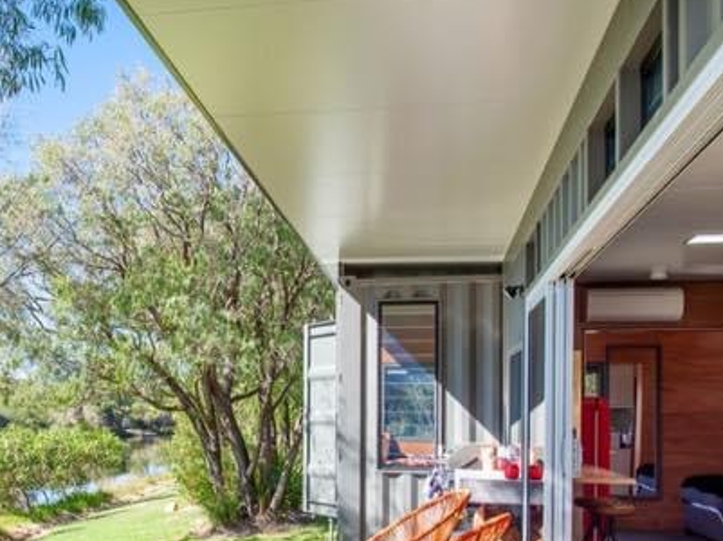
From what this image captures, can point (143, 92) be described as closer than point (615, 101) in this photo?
No

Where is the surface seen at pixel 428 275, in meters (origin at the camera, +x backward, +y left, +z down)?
(-7.52, -0.52, 0.07)

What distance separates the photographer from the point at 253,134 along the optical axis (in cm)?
395

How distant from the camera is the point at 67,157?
36.4ft

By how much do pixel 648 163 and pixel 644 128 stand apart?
6.4 inches

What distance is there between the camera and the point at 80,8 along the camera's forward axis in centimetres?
723

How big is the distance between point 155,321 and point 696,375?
6.15 metres

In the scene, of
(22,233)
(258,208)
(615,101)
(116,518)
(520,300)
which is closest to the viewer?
(615,101)

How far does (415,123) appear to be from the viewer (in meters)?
3.98

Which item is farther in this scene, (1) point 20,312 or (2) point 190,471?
(2) point 190,471

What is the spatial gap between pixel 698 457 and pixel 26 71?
757 centimetres

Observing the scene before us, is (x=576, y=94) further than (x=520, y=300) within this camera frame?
No

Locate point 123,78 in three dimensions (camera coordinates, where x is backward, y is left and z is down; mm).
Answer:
(-11742, 3246, -2570)

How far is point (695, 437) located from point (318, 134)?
22.6ft

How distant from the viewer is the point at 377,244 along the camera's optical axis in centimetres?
669

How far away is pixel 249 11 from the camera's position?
2.74 metres

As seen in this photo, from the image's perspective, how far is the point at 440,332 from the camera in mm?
7499

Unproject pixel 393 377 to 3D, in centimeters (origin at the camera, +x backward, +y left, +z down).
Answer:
(-740, -25, 92)

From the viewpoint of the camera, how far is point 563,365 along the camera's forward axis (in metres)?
4.29

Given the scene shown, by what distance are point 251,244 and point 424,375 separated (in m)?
4.24

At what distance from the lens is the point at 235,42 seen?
295 cm

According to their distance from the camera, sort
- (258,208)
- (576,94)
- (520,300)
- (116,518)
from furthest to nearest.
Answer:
(116,518) > (258,208) > (520,300) > (576,94)

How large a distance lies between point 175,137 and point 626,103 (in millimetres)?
8925
